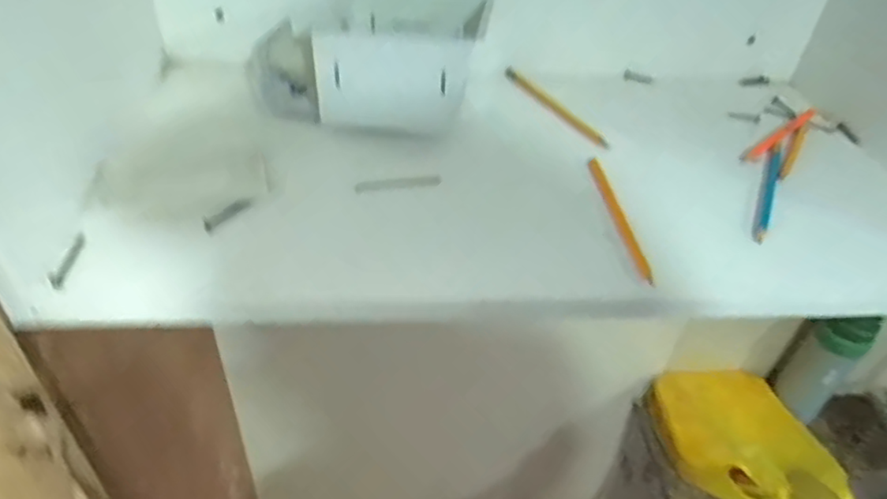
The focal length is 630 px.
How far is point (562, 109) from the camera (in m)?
0.60
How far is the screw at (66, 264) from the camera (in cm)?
40.3
